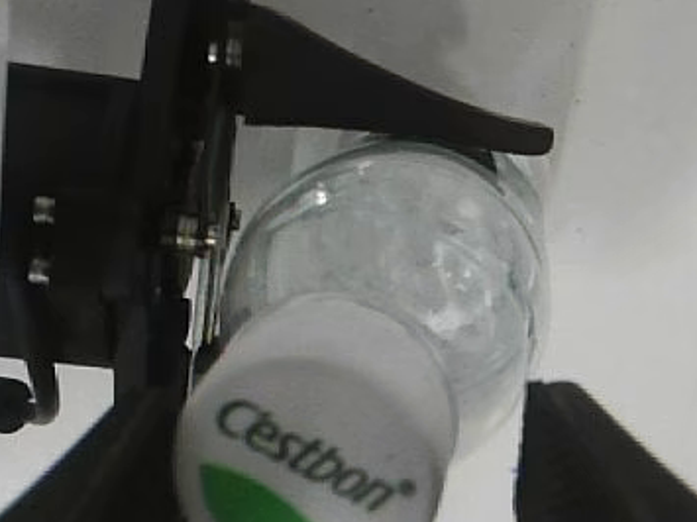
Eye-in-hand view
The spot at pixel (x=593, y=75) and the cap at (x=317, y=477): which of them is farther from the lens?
The spot at pixel (x=593, y=75)
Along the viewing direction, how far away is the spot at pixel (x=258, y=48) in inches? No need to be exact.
8 inches
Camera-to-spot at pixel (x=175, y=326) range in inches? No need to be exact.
9 inches
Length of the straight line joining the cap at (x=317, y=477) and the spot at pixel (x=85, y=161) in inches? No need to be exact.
4 inches
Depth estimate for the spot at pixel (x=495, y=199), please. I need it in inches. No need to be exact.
7 inches
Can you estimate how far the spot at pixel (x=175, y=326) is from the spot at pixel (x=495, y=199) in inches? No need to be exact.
3 inches
